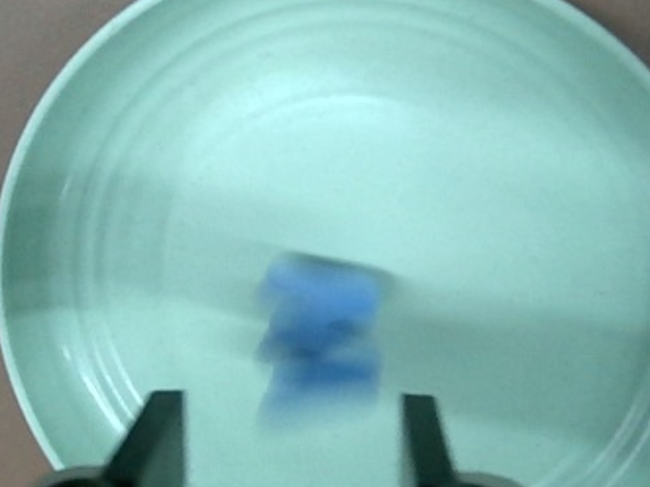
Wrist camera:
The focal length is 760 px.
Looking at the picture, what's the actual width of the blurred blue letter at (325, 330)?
roughly 3.2 centimeters
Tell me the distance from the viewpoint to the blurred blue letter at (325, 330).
roughly 22.0 centimeters
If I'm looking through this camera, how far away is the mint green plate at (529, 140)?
roughly 19.9 centimeters
